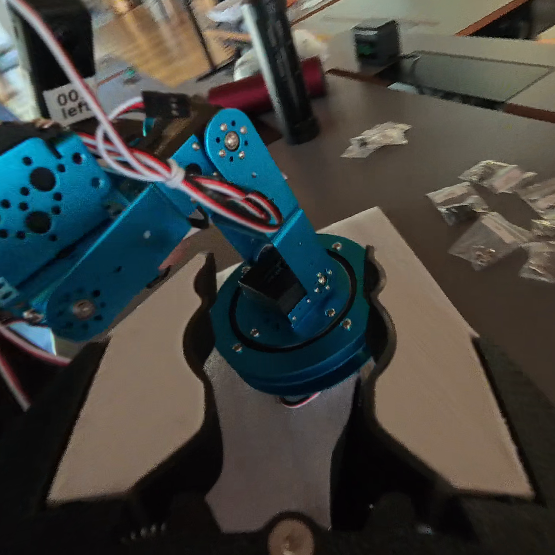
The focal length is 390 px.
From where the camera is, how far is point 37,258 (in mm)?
144

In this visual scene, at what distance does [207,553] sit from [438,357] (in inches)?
2.31

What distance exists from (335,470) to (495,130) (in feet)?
1.37

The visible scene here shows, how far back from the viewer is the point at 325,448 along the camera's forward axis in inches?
10.13

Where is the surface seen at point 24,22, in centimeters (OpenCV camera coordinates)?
(-14.5, -14.6, 24.3)

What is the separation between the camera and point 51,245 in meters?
0.14

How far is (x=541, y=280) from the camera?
0.960 feet

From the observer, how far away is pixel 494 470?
2.41 inches

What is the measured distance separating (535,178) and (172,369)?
41.4 cm

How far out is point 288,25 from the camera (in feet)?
1.64

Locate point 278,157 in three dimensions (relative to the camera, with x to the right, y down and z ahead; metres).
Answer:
(0.005, -0.170, 0.579)

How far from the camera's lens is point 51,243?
0.476 ft

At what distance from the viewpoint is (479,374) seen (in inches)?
3.11

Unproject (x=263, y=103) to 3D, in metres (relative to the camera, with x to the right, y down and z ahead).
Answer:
(-0.020, -0.295, 0.693)

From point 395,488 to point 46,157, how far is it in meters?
0.14

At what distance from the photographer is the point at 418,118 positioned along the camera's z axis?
1.718 feet
